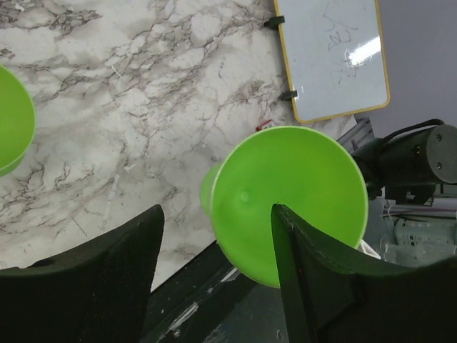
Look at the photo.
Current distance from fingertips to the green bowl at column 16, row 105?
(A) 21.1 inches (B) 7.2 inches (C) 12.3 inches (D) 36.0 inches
B
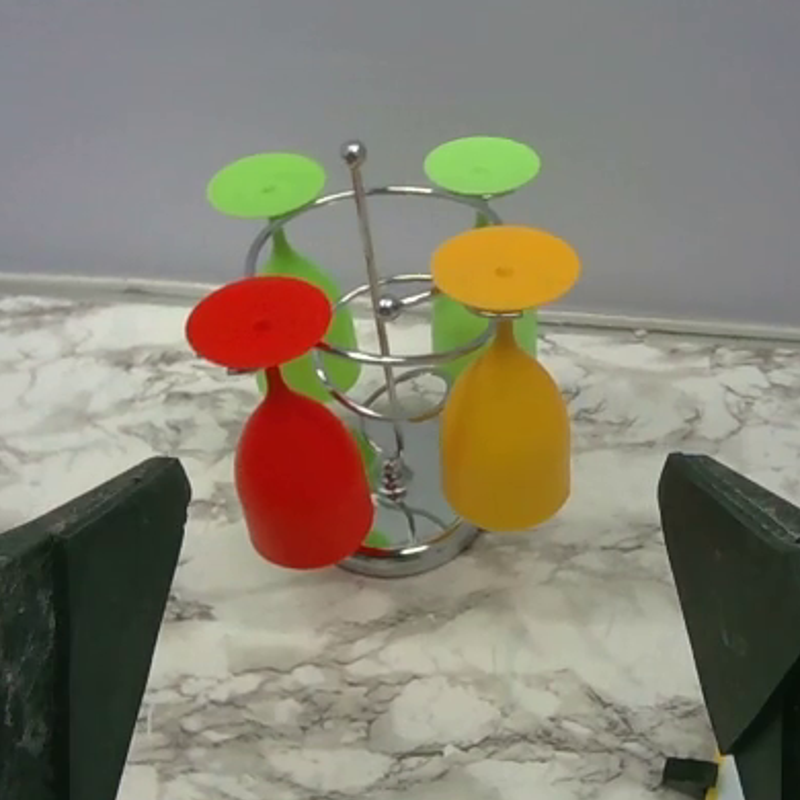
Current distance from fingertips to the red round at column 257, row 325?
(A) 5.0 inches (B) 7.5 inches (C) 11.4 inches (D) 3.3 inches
C
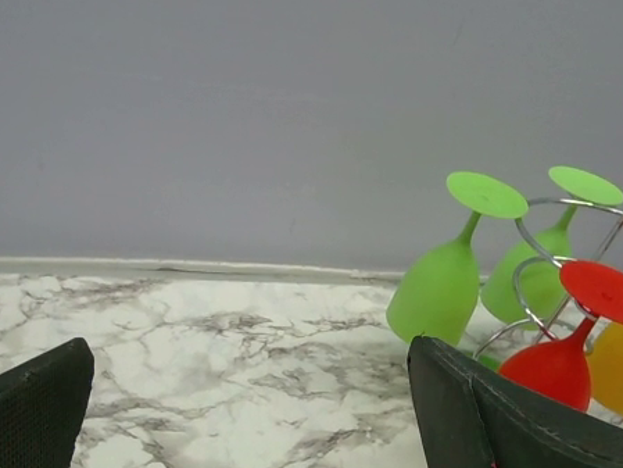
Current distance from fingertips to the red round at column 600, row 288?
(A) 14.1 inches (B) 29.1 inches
A
